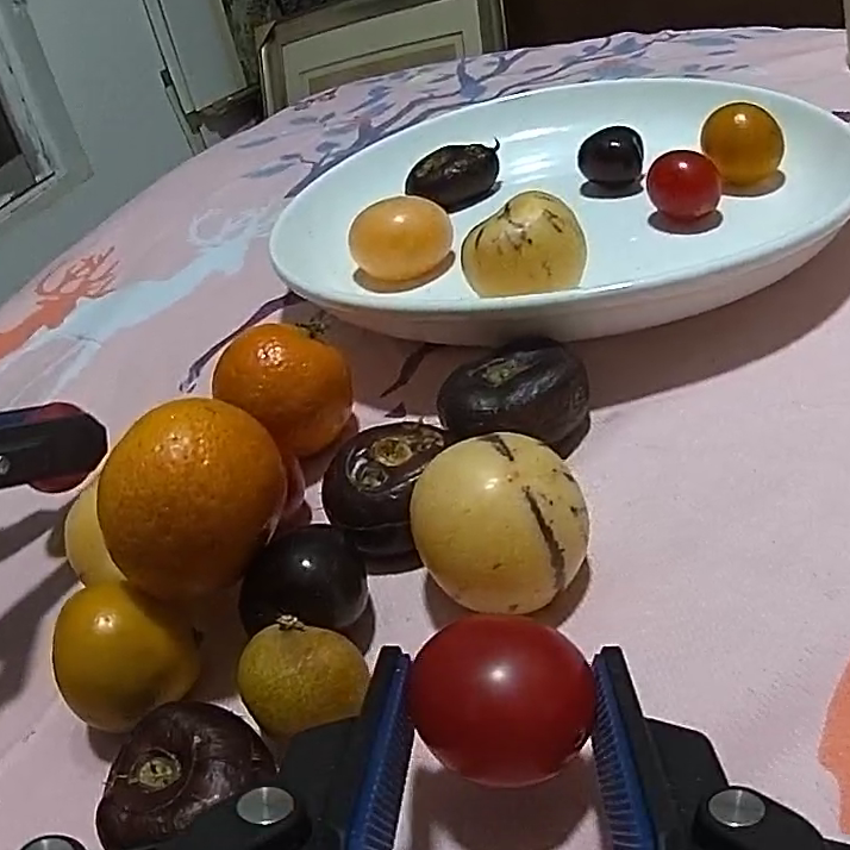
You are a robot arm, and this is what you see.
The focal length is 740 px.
<question>In image terms, which way, right or left, should the gripper shift to go from the striped pale fruit at (501, 524) over to the round orange at (191, 486)?</question>
<answer>Left.</answer>
<question>Which one, the striped pale fruit at (501, 524) or the round orange at (191, 486), is not the leftmost of the two?</question>
<answer>The striped pale fruit.</answer>
